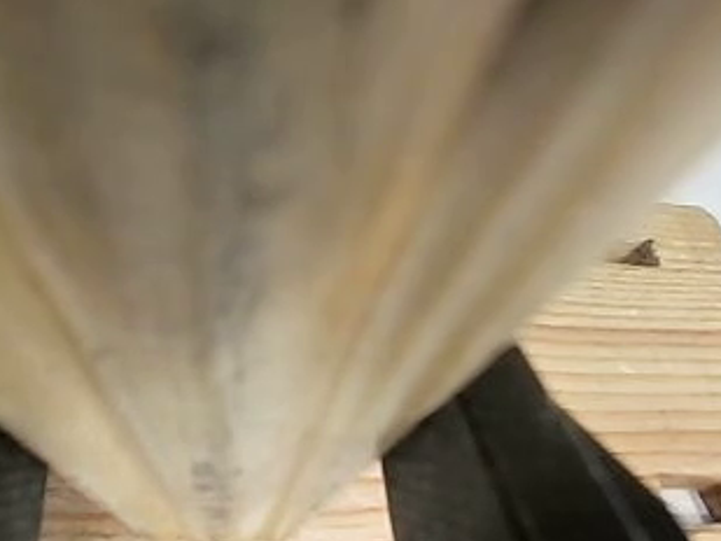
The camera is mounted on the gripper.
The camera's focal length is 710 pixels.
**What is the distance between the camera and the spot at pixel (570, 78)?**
5.2 centimetres

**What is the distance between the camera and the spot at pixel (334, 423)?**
7.3 centimetres

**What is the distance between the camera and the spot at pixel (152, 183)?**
4.9 centimetres

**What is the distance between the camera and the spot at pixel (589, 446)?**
6.9 centimetres

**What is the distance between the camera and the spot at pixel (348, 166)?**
5.1 centimetres

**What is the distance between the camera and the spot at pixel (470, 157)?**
5.4 centimetres

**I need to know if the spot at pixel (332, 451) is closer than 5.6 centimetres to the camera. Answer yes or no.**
no

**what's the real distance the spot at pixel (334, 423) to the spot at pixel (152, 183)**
3.4 centimetres

